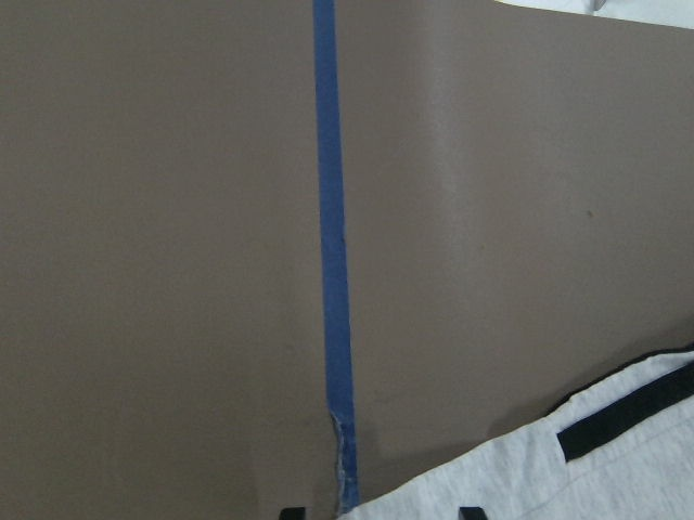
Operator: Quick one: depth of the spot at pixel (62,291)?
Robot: ~7.0 inches
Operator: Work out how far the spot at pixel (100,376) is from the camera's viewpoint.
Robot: ~6.8 inches
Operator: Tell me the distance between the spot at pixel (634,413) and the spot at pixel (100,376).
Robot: ~8.1 inches
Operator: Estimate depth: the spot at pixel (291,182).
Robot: ~8.2 inches
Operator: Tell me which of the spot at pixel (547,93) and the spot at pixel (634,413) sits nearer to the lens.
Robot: The spot at pixel (634,413)
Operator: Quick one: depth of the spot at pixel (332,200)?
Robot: ~8.3 inches
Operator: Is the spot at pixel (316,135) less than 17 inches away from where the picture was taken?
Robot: Yep
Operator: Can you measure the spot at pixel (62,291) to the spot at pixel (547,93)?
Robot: ~9.2 inches
